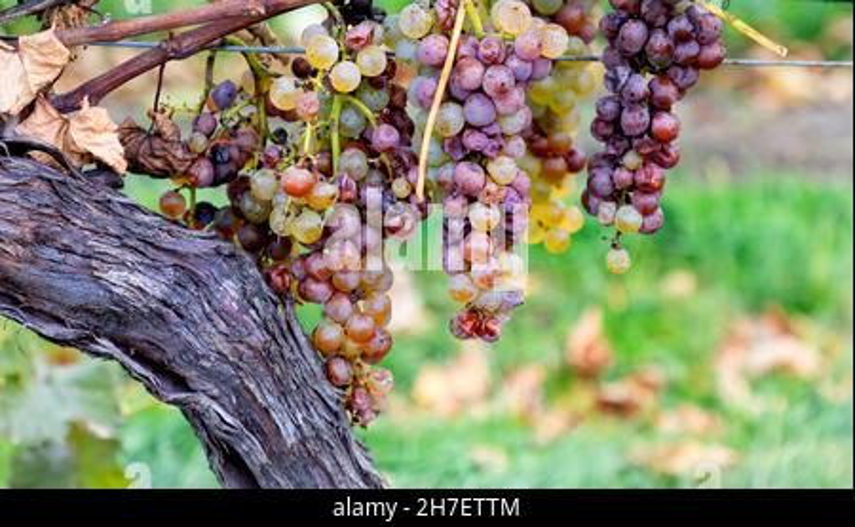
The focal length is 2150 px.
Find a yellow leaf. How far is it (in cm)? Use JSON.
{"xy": [76, 134], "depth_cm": 103.4}
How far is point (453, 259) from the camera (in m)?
1.009
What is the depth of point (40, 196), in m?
1.007
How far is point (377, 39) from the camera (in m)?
1.027
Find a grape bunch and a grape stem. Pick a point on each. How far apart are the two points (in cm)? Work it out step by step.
Grape bunch: at (318, 189), depth ≈ 100.6 cm
Grape stem: at (259, 84), depth ≈ 108.6 cm
Difference across the image ≈ 6.5 cm
Depth difference = 108.6 − 100.6 = 8.0 cm
Straight-line distance = √(difference across the image² + depth difference²) = √(6.5² + 8.0²) = 10.3 cm
